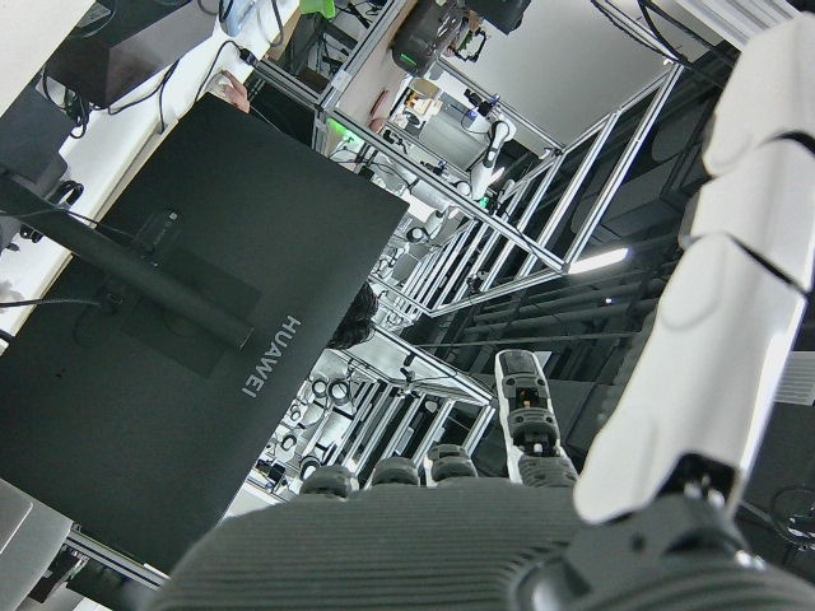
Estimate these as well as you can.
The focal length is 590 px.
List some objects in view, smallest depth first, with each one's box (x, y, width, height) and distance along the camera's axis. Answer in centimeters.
black box: [0, 85, 75, 98]; 61.6 cm
black box: [47, 0, 171, 107]; 64.0 cm
black Huawei monitor: [0, 97, 406, 473]; 67.7 cm

